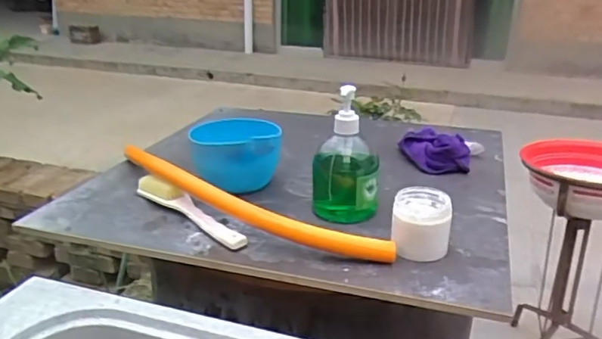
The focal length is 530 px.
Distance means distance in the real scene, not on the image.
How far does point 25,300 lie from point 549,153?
1.555 metres

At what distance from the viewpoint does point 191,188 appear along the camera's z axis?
672 mm

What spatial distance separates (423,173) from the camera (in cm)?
83.5

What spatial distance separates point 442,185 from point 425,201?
7.52 inches

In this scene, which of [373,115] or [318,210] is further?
[373,115]

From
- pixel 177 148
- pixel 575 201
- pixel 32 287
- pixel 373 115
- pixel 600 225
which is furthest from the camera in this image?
pixel 373 115

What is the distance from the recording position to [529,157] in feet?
5.328

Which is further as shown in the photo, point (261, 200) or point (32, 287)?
point (261, 200)

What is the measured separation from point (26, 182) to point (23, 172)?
0.137 metres

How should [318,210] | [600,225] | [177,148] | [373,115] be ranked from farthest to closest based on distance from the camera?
[373,115]
[600,225]
[177,148]
[318,210]

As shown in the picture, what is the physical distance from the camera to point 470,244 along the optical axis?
63.1cm

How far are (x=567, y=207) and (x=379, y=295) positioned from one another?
108.9 centimetres

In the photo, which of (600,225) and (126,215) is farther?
(600,225)

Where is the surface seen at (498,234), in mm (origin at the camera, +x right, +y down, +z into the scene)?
(244, 81, 654)

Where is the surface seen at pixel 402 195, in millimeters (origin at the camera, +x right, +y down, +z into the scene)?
(119, 31, 624)

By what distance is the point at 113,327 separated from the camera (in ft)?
1.876

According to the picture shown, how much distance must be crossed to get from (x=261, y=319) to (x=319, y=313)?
7.2 cm

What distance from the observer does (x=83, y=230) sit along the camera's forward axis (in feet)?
2.204

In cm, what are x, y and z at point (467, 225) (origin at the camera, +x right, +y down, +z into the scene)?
(21.1, 7.1, 67.5)

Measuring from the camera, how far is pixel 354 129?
675 mm

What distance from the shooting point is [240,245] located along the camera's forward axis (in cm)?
61.5

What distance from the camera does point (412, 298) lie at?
1.749 ft

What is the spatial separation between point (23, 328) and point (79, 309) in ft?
0.184
